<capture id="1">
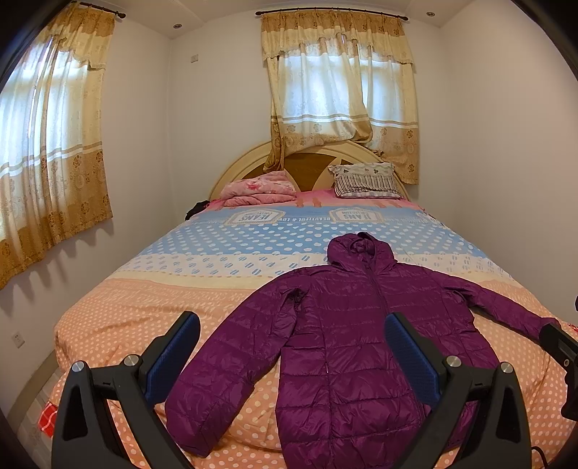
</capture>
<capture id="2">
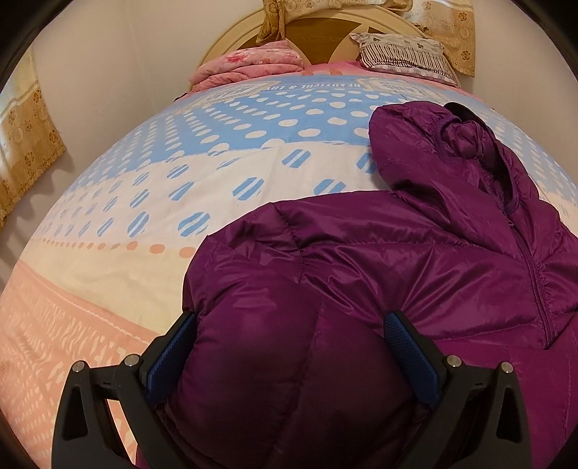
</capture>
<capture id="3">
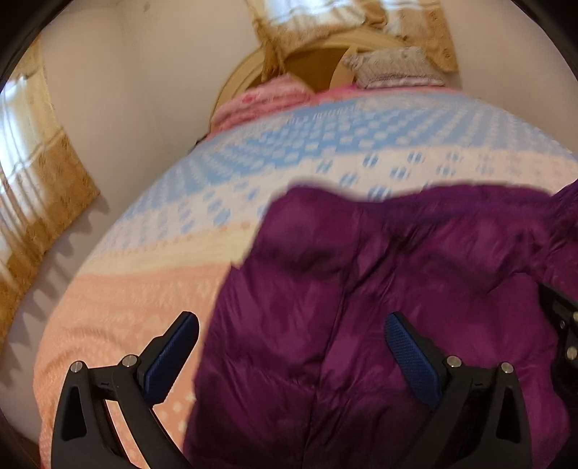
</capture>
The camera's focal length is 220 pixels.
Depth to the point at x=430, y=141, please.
1.0ft
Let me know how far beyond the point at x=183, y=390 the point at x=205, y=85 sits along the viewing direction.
4.0ft
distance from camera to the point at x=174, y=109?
5.0ft
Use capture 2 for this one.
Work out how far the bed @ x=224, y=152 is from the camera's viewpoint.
0.8ft
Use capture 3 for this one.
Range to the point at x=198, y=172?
1.8ft
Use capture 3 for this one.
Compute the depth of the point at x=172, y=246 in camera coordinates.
1.0ft
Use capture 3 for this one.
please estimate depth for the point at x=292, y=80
3.9ft
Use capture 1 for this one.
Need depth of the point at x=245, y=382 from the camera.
1.1ft
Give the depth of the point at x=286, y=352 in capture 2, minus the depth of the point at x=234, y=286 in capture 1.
-1.8ft
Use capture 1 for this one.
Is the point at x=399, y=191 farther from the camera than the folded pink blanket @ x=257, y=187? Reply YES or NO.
YES
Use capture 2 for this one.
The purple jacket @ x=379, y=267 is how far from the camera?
0.4ft
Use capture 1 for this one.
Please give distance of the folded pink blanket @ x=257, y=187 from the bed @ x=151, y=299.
4.0ft
